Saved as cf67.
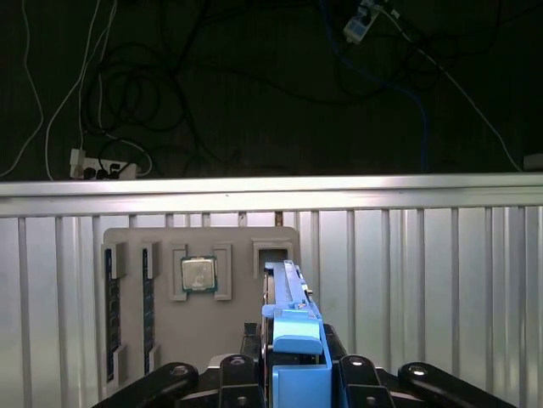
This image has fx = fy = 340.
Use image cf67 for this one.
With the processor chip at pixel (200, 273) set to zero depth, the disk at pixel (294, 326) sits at -21.9 cm.
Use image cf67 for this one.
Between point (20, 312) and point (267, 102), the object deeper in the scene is point (267, 102).
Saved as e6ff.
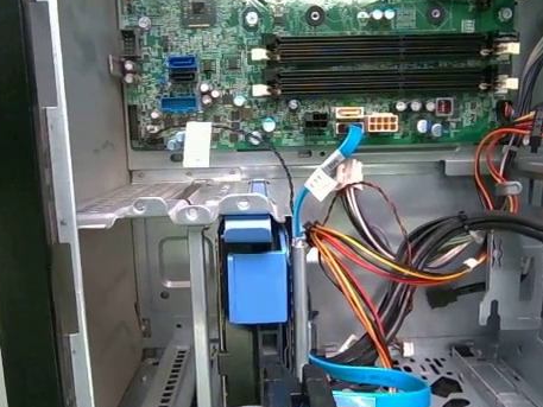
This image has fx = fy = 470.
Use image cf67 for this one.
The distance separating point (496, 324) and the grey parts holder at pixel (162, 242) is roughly 38.8 cm.
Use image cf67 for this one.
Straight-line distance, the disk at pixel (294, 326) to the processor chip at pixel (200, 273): 23.5 cm.
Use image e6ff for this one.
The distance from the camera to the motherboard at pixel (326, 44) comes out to 28.7 cm.
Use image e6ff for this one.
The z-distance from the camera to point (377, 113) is 29.6 cm.
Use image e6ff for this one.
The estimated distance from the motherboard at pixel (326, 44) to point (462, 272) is 15.7 cm.
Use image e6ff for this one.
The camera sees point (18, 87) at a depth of 14.1 cm.
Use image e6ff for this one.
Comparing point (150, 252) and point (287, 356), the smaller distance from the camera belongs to point (287, 356).
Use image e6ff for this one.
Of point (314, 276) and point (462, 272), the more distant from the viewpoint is point (314, 276).
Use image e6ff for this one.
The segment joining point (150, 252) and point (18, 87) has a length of 19.6 cm.
